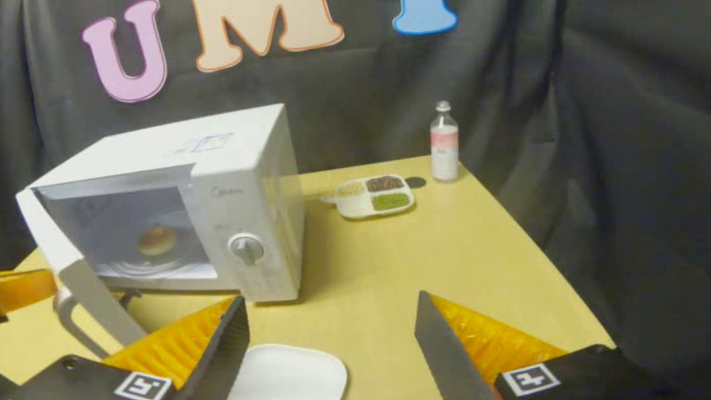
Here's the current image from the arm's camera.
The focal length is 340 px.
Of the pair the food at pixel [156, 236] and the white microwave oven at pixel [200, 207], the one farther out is the food.
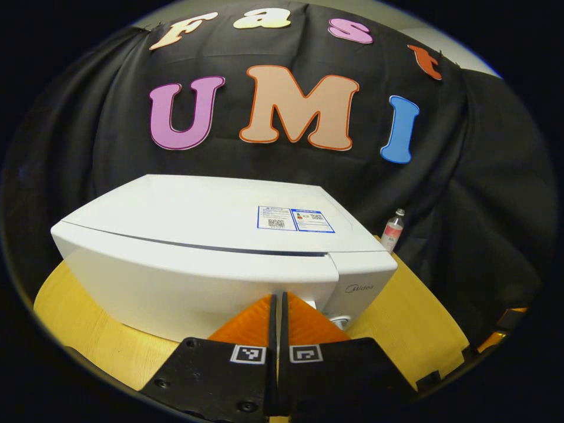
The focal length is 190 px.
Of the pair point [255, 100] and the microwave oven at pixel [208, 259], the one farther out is point [255, 100].
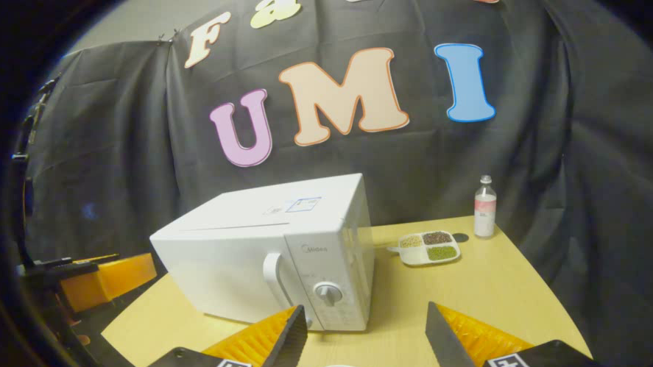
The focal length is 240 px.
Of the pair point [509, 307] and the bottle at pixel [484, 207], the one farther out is the bottle at pixel [484, 207].
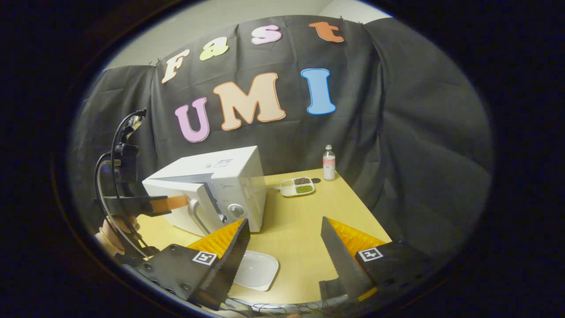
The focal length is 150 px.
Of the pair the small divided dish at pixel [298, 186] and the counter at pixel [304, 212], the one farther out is the small divided dish.
